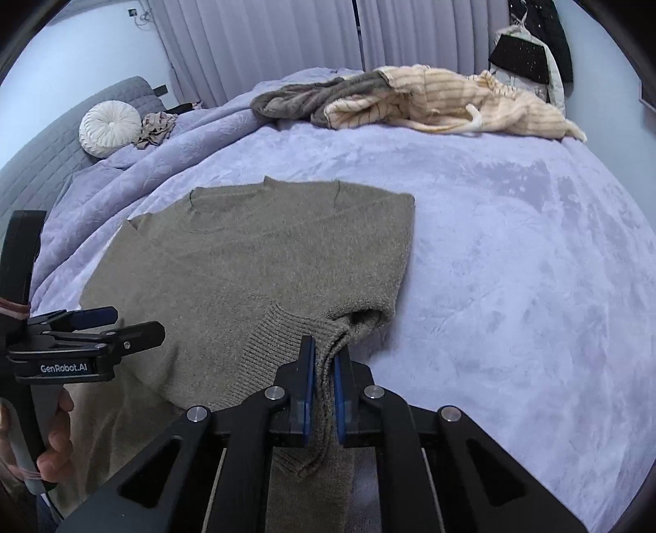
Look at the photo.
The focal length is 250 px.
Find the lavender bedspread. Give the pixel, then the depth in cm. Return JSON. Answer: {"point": [513, 254], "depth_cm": 19}
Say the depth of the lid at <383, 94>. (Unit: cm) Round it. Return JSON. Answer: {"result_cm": null}
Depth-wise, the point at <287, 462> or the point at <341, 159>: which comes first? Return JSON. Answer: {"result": "point at <287, 462>"}
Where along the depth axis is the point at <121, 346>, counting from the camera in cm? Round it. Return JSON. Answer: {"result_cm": 12}
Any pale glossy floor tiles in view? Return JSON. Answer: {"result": false}
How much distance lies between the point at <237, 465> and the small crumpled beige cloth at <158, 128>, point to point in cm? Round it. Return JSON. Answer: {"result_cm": 129}
